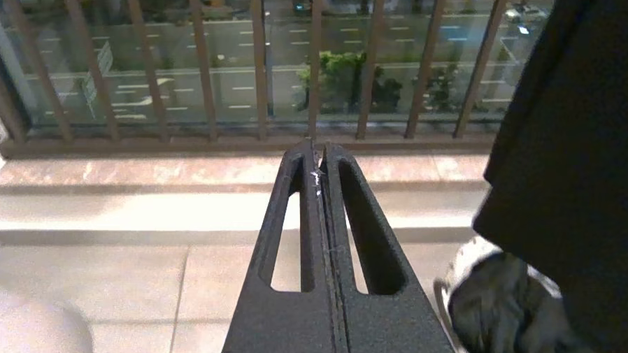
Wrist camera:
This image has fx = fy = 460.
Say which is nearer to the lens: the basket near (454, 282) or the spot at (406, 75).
The basket near (454, 282) is closer to the camera.

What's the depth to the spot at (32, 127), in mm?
About 1198 millimetres from the camera.

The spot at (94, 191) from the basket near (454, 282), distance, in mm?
They're about 897 millimetres apart.

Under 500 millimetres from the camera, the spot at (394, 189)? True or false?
False

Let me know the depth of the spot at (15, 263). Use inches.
That's 50.2 inches.

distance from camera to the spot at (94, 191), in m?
Its depth is about 1.149 metres.

